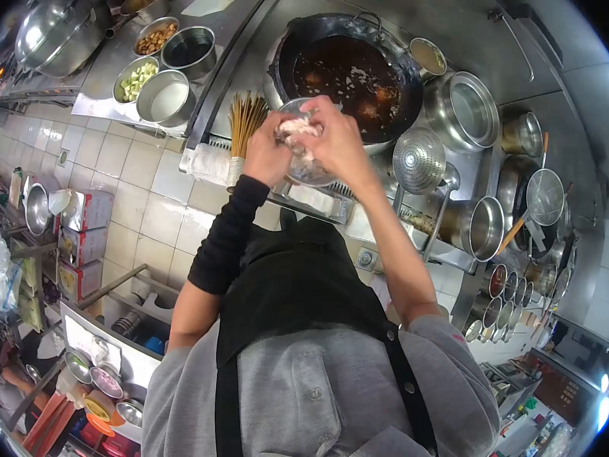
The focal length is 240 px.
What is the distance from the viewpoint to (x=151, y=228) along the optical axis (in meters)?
1.377

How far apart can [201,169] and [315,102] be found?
1.472 feet

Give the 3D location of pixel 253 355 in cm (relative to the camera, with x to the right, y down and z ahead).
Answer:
(-5.5, 13.8, 22.3)

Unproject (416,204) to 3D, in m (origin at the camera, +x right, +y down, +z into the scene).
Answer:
(0.443, -0.097, 0.845)

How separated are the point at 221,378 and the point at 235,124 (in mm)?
618

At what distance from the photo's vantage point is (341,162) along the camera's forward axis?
0.312m

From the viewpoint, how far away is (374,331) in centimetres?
25.4

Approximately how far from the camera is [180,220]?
139.2 centimetres

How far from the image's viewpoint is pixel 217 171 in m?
0.629

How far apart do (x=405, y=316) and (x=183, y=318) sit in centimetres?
38.3

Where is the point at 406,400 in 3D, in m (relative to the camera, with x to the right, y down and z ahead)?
(0.100, 0.163, 0.163)

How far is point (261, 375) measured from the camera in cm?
19.8

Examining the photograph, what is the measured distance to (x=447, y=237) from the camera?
32.52 inches

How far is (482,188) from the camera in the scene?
0.840 metres

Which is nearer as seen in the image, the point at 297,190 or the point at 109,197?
the point at 297,190

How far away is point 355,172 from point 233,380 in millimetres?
297

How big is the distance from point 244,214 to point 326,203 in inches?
15.30

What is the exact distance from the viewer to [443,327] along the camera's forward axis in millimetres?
283

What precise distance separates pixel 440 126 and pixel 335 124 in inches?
29.19
